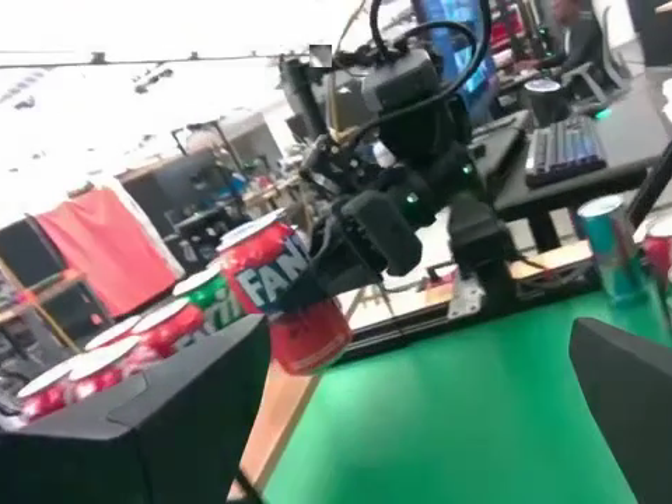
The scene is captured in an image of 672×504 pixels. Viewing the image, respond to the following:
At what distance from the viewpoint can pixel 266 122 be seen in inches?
199.58

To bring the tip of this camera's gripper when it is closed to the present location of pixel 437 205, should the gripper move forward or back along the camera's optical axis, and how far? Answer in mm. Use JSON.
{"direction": "forward", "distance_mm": 278}

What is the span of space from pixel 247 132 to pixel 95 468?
5.229m

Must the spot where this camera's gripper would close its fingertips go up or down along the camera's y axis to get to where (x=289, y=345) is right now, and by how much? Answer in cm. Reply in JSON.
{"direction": "down", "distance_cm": 5.2}

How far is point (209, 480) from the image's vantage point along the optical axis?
3.14 inches

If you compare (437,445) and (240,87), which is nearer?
(437,445)

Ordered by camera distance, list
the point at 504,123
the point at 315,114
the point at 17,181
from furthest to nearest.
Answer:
the point at 17,181 > the point at 504,123 > the point at 315,114

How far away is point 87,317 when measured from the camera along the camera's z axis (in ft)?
13.533

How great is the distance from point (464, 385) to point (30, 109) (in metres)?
5.344

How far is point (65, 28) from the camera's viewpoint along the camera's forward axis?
3.463 metres

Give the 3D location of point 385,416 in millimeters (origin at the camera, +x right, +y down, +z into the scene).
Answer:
(66, 215, 587)

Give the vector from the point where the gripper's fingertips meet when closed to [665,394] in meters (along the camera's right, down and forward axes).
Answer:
(0.035, 0.004, -0.037)

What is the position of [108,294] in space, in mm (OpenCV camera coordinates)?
(-2031, 385, 4273)

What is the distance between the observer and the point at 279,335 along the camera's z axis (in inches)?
14.00

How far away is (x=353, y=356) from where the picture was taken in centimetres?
77.1

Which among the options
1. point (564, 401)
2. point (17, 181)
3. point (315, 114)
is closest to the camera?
point (564, 401)

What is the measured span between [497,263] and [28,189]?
513.3 cm

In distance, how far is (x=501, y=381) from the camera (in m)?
0.534

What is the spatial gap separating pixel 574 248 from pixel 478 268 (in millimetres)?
189

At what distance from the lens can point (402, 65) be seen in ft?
1.188

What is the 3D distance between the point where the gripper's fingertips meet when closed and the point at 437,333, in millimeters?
626

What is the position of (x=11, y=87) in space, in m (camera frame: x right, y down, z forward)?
(-2.977, -1.520, 4.482)

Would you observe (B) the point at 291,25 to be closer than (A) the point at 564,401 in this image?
No

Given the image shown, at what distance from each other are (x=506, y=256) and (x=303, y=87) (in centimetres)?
72.1

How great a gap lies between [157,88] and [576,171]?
16.000 feet

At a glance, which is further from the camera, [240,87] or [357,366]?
[240,87]

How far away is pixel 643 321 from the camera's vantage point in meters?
0.501
